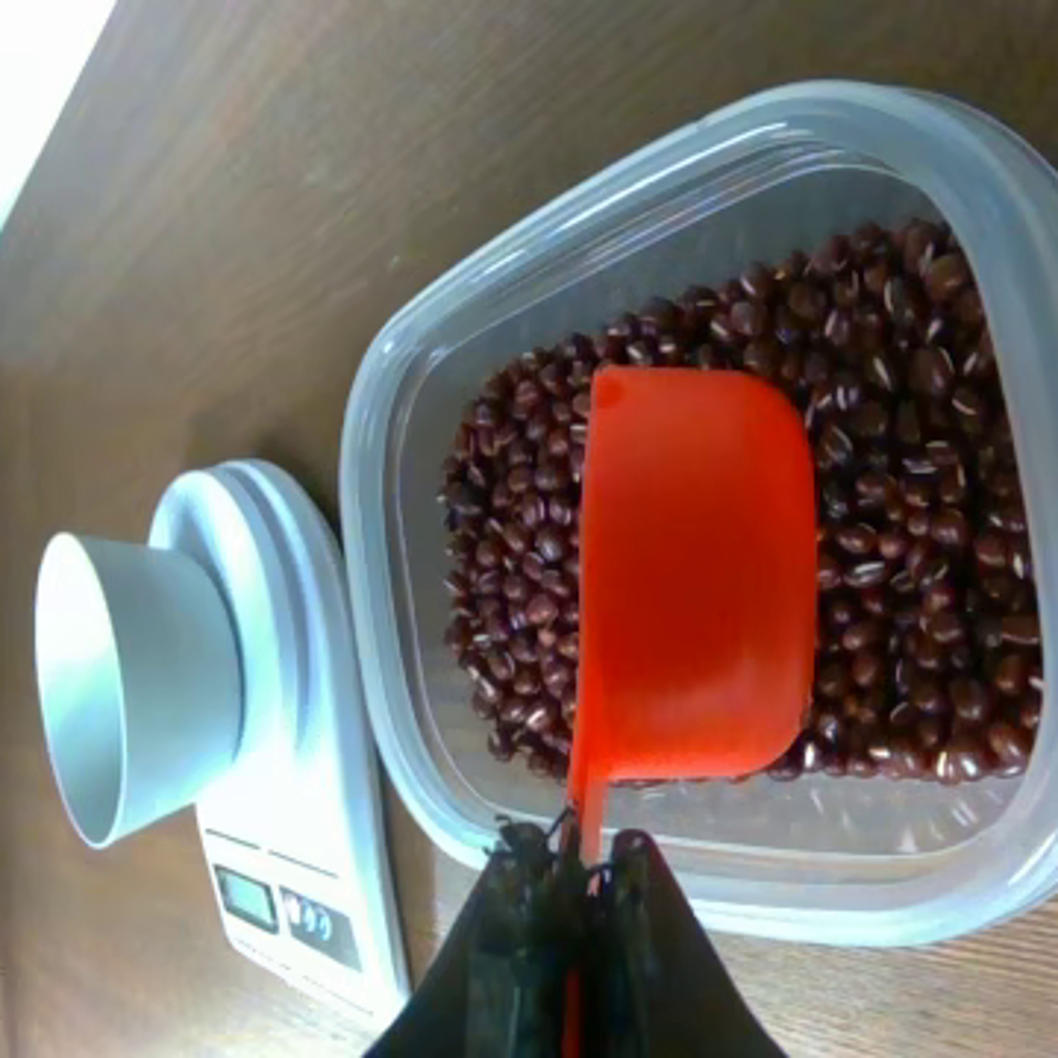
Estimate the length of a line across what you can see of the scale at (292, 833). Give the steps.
Physical span: about 21.8 cm
Opposite edges: (229, 466), (323, 998)
Apparent span = sqrt((323 - 229)^2 + (998 - 466)^2) = 540 px
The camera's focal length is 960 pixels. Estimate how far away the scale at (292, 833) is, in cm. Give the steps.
Depth = focal length * physical span / apparent span = 960 * 21.8 / 540 = 38.8 cm
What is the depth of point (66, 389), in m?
0.666
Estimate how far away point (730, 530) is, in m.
0.108
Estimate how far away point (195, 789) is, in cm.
35.7
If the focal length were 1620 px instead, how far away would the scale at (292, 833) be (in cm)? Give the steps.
Depth = focal length * physical span / apparent span = 1620 * 21.8 / 540 = 65.4 cm
